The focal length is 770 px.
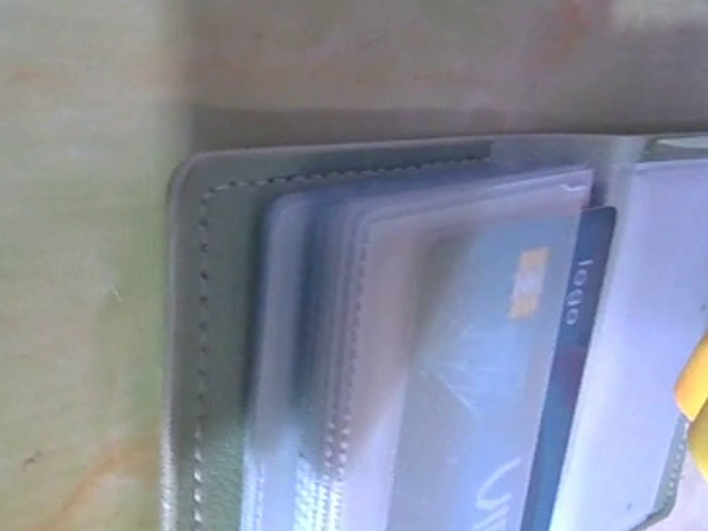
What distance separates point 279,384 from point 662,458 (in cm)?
13.5

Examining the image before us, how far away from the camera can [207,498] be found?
0.097m

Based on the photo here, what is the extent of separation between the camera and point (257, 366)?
3.63 inches

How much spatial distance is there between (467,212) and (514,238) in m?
0.013

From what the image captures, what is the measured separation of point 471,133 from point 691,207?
65 mm

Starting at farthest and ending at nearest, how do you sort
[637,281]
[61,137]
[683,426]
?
[683,426], [637,281], [61,137]

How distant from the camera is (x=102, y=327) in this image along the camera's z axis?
0.084 meters

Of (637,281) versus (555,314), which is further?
(637,281)

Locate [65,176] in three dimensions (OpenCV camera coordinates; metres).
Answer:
(-0.030, -0.009, 0.077)

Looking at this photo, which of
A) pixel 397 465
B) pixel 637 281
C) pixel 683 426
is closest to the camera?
pixel 397 465

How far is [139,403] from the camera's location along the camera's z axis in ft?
0.297

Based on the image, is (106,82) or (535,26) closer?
(106,82)

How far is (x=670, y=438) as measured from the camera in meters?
0.192

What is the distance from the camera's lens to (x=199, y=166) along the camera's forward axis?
0.287 feet

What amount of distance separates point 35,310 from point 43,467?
1.9 cm

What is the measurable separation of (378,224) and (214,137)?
2.2 cm

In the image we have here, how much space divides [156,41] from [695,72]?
0.418 feet

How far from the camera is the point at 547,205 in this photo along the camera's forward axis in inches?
4.58

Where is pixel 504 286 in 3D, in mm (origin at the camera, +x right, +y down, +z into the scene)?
(22, 3, 114)

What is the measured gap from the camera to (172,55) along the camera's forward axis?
81mm

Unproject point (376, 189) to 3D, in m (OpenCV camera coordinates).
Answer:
(0.003, -0.009, 0.096)

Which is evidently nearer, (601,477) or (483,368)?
(483,368)

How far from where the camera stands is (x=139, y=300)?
0.087 meters
